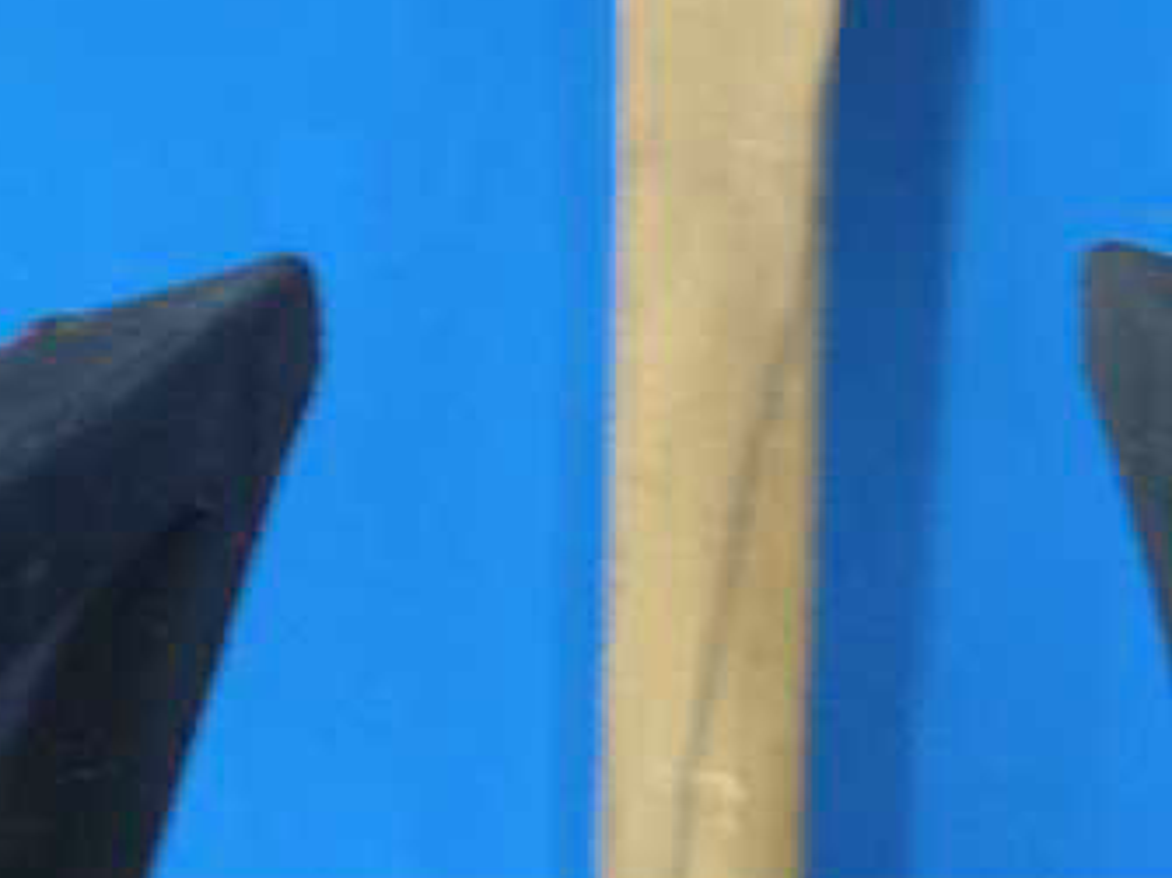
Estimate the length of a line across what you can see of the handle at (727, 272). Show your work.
Actual size: about 1.8 cm
Opposite edges: (618, 268), (821, 276)
Size in pixels = sqrt((821 - 618)^2 + (276 - 268)^2) = 203 px
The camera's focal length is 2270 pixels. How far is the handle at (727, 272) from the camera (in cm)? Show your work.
Depth = focal length * actual size / size in pixels = 2270 * 1.8 / 203 = 20.1 cm
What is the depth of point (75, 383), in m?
0.109
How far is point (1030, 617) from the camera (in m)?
0.217
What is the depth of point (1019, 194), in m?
0.224
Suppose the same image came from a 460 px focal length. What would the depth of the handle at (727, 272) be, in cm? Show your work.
Depth = focal length * actual size / size in pixels = 460 * 1.8 / 203 = 4.1 cm
